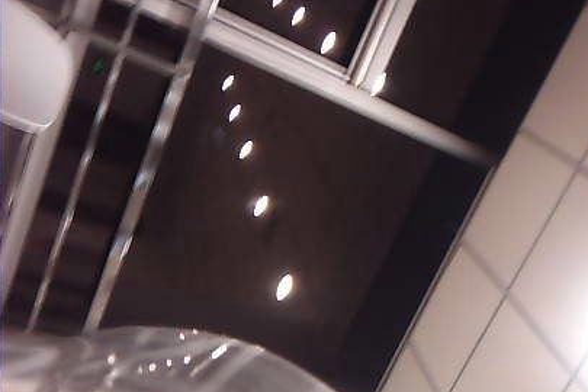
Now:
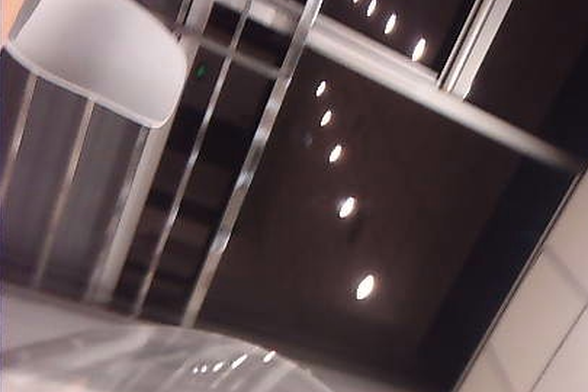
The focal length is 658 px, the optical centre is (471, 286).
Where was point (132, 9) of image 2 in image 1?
[12, 4]
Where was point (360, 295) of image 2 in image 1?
[279, 296]
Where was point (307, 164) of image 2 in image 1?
[214, 162]
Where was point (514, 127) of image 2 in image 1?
[427, 122]
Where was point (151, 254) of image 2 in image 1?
[46, 262]
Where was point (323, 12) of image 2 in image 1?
[222, 5]
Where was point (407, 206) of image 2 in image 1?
[321, 204]
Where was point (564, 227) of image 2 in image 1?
[480, 220]
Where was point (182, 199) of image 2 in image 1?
[77, 201]
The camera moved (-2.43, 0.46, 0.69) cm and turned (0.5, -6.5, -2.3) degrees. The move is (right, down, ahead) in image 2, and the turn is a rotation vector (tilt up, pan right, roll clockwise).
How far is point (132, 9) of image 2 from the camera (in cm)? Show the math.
Same point in image 1: (12, 4)
Lens distortion: small
With the camera's turn undone = (12, 4) rotated by (-0.5, 6.5, 2.3) degrees = (127, 14)
Parallax in x = 127 − 132 = -5 px, too small to triangulate
Estimated depth ≈ 172.8 cm
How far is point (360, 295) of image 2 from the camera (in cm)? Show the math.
Same point in image 1: (279, 296)
Lens distortion: small
With the camera's turn undone = (279, 296) rotated by (-0.5, 6.5, 2.3) degrees = (357, 295)
Parallax in x = 357 − 360 = -3 px, too small to triangulate
Estimated depth ≈ 324.4 cm
